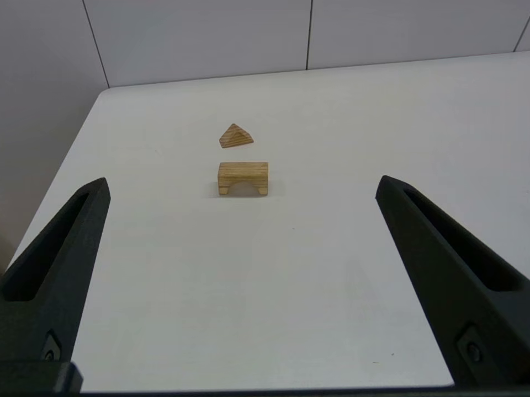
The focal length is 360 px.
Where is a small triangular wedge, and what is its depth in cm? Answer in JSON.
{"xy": [235, 136], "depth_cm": 52.3}
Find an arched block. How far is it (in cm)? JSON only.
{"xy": [243, 178], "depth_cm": 42.4}
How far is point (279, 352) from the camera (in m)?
0.291
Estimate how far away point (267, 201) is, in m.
0.429
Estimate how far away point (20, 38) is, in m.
0.661
